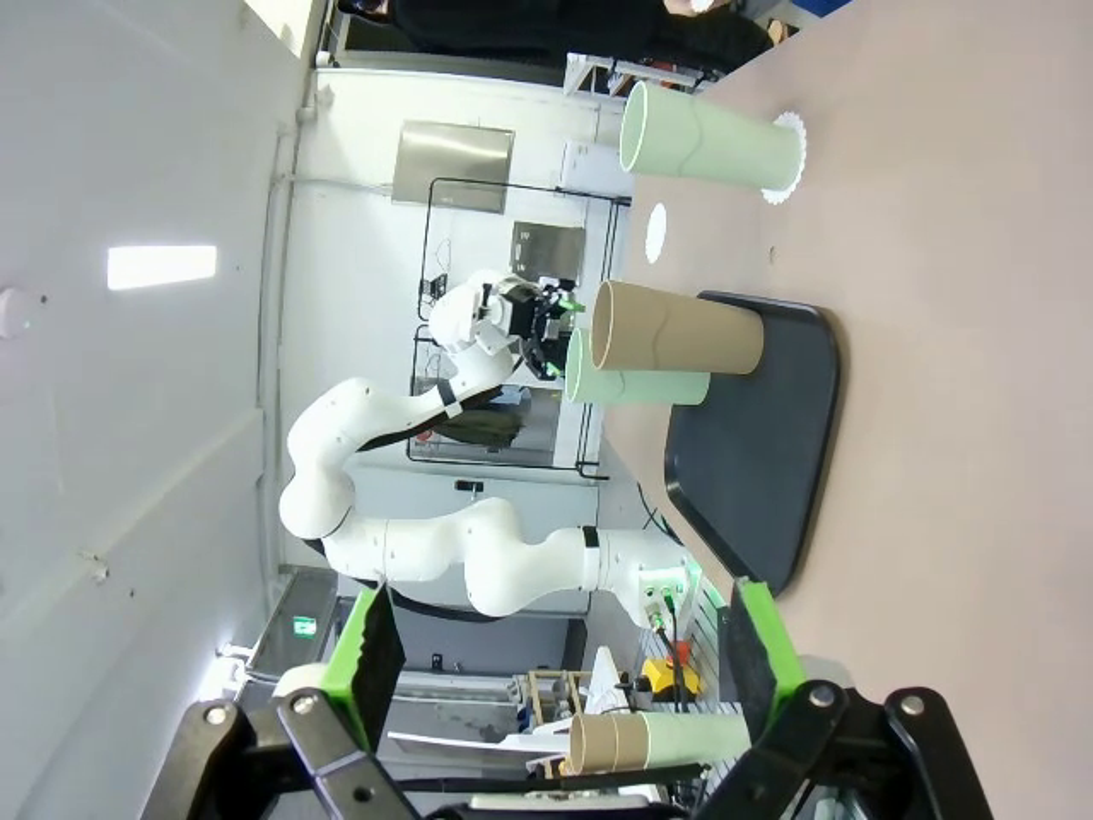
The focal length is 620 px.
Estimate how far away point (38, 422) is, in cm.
169.1
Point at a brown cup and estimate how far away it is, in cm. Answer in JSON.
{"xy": [646, 328], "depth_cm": 54.6}
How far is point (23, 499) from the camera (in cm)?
161.0
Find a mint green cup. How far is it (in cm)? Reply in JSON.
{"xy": [677, 135], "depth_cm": 48.2}
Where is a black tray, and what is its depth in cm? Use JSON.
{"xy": [745, 453], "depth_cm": 60.1}
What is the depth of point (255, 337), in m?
3.852
